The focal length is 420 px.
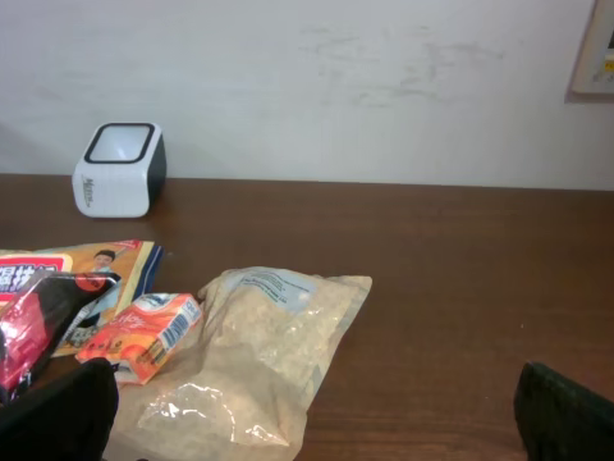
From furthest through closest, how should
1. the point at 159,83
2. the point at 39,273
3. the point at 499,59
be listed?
the point at 159,83 → the point at 499,59 → the point at 39,273

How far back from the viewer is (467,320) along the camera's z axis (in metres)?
0.36

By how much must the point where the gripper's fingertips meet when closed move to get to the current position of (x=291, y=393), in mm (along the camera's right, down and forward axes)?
(-12, 76, 187)

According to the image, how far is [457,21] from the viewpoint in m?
0.51

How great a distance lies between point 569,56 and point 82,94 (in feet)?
2.16

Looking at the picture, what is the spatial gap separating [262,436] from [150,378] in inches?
3.50

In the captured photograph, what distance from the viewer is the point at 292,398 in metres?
0.27

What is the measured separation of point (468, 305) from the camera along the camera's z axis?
380 millimetres

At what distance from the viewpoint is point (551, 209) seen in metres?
0.56

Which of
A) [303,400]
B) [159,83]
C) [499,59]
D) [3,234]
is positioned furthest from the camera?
[159,83]

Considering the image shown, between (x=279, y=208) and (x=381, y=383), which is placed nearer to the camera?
(x=381, y=383)

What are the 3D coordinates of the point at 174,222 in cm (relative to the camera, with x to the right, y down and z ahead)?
(-16.2, -1.0, 51.2)

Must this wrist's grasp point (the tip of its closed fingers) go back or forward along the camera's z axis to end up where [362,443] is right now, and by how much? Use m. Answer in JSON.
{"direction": "forward", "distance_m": 0.166}

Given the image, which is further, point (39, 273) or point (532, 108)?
point (532, 108)

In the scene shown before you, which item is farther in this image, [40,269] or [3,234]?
[3,234]

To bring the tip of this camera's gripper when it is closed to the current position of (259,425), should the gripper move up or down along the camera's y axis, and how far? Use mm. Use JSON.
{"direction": "down", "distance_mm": 76}

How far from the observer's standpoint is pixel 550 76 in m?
0.54

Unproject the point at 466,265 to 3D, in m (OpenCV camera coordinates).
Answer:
(0.169, 0.037, 0.438)

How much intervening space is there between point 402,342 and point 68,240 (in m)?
0.38

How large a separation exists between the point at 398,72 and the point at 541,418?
533 millimetres

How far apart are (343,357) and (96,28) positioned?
517 mm

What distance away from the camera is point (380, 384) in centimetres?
30.2

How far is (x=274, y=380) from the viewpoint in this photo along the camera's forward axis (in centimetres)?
28.3

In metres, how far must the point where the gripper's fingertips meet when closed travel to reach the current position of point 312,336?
0.23

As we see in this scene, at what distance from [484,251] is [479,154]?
0.20 m

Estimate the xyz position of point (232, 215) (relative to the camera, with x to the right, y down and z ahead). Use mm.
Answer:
(-94, -19, 528)

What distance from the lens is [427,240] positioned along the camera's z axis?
1.583 feet
